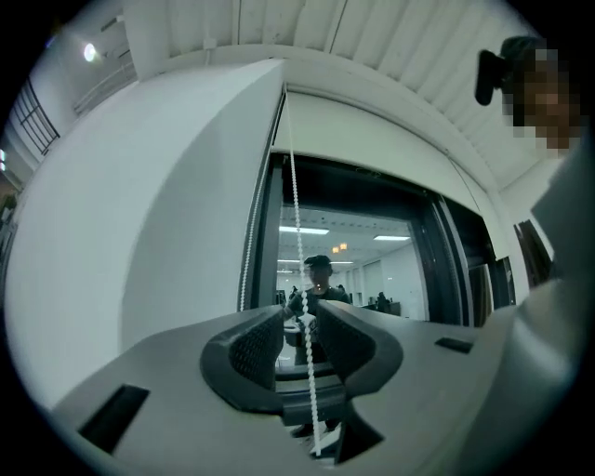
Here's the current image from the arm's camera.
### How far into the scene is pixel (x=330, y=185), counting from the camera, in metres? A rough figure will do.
~0.56m

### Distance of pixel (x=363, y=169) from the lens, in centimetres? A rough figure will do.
~51cm

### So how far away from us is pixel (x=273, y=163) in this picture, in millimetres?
~421mm

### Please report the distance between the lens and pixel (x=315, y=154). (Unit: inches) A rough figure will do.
~18in

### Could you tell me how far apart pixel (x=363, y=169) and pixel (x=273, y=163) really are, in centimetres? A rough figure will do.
~36cm

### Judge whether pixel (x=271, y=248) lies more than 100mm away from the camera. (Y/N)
Y

